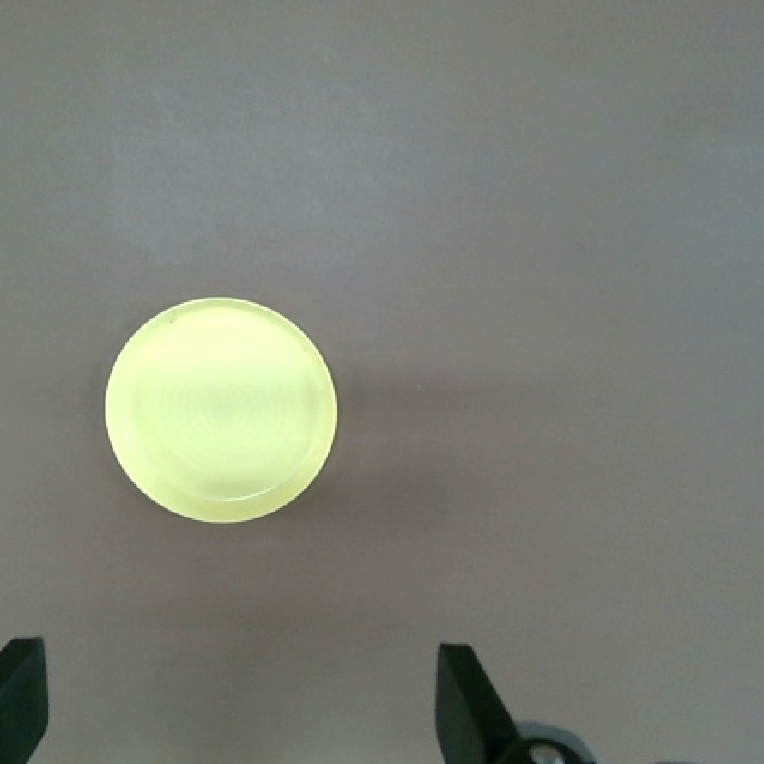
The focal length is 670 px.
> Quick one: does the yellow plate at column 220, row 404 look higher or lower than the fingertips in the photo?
Higher.
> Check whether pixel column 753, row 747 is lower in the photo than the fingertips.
Yes.
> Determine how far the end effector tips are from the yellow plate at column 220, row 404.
Roughly 15.6 inches.
